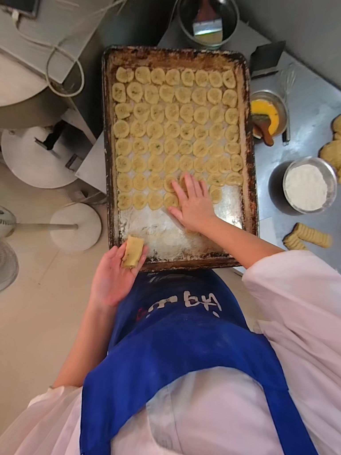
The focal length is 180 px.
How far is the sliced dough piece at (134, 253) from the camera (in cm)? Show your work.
Edges: (136, 237), (129, 268)
Actual span ≈ 7.3 cm
Span in pixels = √((136 − 129)² + (268 − 237)²) = 32 px
Depth = focal length × actual span / span in pixels = 180 × 7.3 / 32 = 41.1 cm
